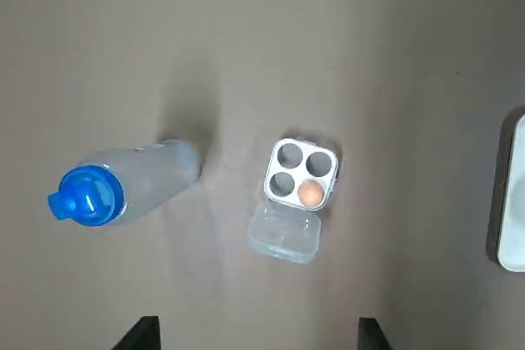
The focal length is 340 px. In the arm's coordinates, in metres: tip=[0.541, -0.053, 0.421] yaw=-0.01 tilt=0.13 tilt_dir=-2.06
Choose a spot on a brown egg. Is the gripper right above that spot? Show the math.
Brown egg: pixel (311, 193)
Spot straight below the gripper: (293, 184)
Error right in the picture ≈ 0.028 m
Error up in the picture ≈ -0.008 m
Picture right, in the arm's axes = (cos(yaw), sin(yaw)) = (cos(-0.01), sin(-0.01)) = (1.000, -0.010)
Picture up, in the arm's axes = (-sin(yaw), cos(yaw)) = (0.010, 1.000)
Move = error right · picture right + error up · picture up = 0.028 · (1.000, -0.010) + (-0.008) · (0.010, 1.000) = (0.028, -0.008) m
New position = tip + move = (0.541, -0.053) + (0.028, -0.008) = (0.569, -0.061) m
Length of the move = √(0.028² + (-0.008)²) = 0.029 m
Lined up (within 0.02 m)? 0.029 ≥ 0.02, so no
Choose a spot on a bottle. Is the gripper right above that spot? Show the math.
Bottle: pixel (114, 186)
Spot straight below the gripper: (293, 184)
Error right in the picture ≈ -0.175 m
Error up in the picture ≈ 0.032 m
Picture right, in the arm's axes = (cos(yaw), sin(yaw)) = (cos(-0.01), sin(-0.01)) = (1.000, -0.010)
Picture up, in the arm's axes = (-sin(yaw), cos(yaw)) = (0.010, 1.000)
Move = error right · picture right + error up · picture up = -0.175 · (1.000, -0.010) + 0.032 · (0.010, 1.000) = (-0.175, 0.034) m
New position = tip + move = (0.541, -0.053) + (-0.175, 0.034) = (0.366, -0.019) m
Length of the move = √((-0.175)² + 0.034²) = 0.178 m
Lined up (within 0.02 m)? 0.178 ≥ 0.02, so no
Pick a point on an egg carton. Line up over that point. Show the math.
Egg carton: pixel (298, 161)
Spot straight below the gripper: (293, 184)
Error right in the picture ≈ 0.008 m
Error up in the picture ≈ 0.038 m
Picture right, in the arm's axes = (cos(yaw), sin(yaw)) = (cos(-0.01), sin(-0.01)) = (1.000, -0.010)
Picture up, in the arm's axes = (-sin(yaw), cos(yaw)) = (0.010, 1.000)
Move = error right · picture right + error up · picture up = 0.008 · (1.000, -0.010) + 0.038 · (0.010, 1.000) = (0.008, 0.038) m
New position = tip + move = (0.541, -0.053) + (0.008, 0.038) = (0.549, -0.015) m
Length of the move = √(0.008² + 0.038²) = 0.039 m
Lined up to begin with (within 0.02 m)? 0.039 ≥ 0.02, so no
